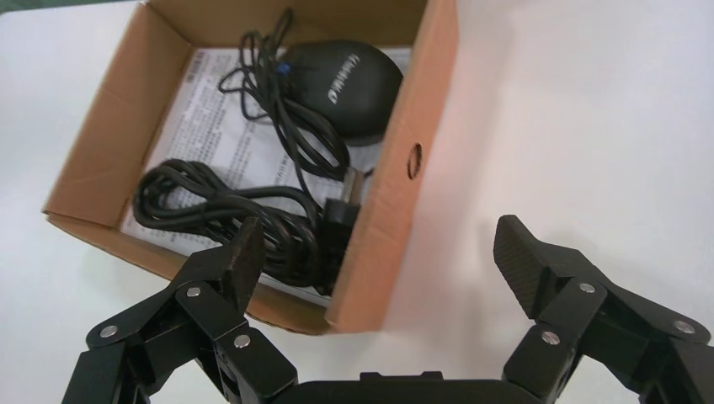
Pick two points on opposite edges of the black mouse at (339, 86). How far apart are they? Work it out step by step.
Actual size ≈ 4.9 cm
Opposite edges: (319, 113), (371, 45)
Size in pixels = √((371 − 319)² + (113 − 45)²) = 86 px
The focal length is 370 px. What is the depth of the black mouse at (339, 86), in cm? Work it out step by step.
Depth = focal length × actual size / size in pixels = 370 × 4.9 / 86 = 21.1 cm
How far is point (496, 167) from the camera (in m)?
0.19
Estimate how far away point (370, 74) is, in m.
0.20
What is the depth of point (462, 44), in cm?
21.7
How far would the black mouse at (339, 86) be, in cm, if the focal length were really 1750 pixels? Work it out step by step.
Depth = focal length × actual size / size in pixels = 1750 × 4.9 / 86 = 99.7 cm
